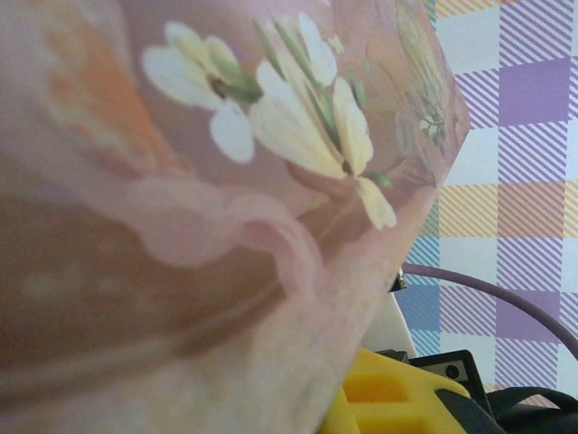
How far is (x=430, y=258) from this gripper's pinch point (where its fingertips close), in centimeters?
58.5

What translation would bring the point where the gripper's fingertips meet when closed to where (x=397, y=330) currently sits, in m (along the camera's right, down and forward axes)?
(0.061, 0.026, 0.098)

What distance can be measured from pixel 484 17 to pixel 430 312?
484 mm

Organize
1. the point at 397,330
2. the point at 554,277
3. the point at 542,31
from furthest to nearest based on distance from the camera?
the point at 554,277 > the point at 542,31 > the point at 397,330

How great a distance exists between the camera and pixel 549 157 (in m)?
0.527

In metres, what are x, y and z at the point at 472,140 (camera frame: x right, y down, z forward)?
(0.302, -0.124, 0.563)

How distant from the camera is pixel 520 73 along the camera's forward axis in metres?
0.524

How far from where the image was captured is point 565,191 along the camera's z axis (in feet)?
1.726

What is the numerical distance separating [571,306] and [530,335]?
0.251 feet

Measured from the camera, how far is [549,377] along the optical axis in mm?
577

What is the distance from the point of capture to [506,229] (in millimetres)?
565

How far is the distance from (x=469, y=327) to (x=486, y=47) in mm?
457

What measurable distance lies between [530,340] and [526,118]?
0.357 metres

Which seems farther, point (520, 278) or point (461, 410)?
point (520, 278)

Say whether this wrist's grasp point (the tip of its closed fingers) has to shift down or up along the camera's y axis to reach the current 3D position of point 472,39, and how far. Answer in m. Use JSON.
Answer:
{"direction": "up", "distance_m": 0.310}

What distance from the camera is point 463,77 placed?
55.3 centimetres

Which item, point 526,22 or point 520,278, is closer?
point 526,22

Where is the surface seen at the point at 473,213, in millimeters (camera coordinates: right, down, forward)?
(312, -7, 579)

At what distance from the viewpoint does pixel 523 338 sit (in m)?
0.582

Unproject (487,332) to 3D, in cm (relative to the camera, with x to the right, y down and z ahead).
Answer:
(34.8, 19.5, 60.2)

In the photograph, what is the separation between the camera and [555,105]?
514mm

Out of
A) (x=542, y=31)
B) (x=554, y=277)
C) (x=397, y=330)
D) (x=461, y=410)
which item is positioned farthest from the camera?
(x=554, y=277)

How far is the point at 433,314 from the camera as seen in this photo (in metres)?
0.631

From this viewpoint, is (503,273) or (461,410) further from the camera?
(503,273)

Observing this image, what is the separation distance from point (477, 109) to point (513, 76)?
0.065 metres

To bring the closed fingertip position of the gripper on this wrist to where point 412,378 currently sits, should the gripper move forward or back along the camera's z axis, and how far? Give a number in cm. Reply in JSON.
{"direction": "back", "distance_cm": 2.7}

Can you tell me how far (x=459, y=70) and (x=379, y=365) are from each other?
23.87 inches
